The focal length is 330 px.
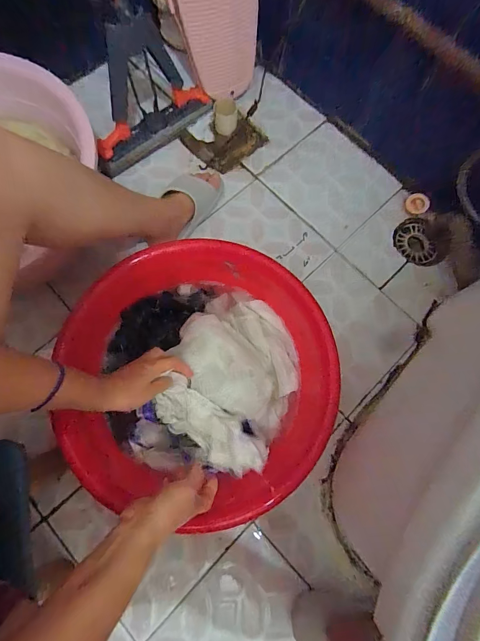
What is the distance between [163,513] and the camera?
0.338 m

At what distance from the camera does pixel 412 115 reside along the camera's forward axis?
2.200ft

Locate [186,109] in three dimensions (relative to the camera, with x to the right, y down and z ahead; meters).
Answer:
(-0.120, -0.471, 0.735)

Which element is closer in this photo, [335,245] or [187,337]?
[187,337]

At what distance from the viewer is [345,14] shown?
63.0 centimetres

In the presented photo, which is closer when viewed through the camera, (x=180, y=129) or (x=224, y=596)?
(x=224, y=596)

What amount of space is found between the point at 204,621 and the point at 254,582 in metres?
0.095

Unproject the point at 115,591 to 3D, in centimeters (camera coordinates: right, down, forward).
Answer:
(-10.7, 23.2, 28.2)

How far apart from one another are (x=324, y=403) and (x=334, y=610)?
0.324m

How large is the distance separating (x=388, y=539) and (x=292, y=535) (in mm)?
159

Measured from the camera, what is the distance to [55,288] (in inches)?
26.27

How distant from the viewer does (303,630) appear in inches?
20.21

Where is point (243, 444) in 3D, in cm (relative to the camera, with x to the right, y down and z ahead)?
(0.5, 18.2, 48.4)

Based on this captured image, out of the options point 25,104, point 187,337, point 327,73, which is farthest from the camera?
point 327,73

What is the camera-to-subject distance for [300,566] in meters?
0.551

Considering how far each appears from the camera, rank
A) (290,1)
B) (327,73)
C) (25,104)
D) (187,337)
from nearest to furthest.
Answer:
(187,337), (25,104), (290,1), (327,73)

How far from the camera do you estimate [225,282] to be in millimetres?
584

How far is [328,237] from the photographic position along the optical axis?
2.341 feet

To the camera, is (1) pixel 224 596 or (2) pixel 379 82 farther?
(2) pixel 379 82

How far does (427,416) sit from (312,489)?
24.2 centimetres

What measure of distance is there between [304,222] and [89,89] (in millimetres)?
594

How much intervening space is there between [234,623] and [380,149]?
3.156 feet

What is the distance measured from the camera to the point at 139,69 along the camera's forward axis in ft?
2.647
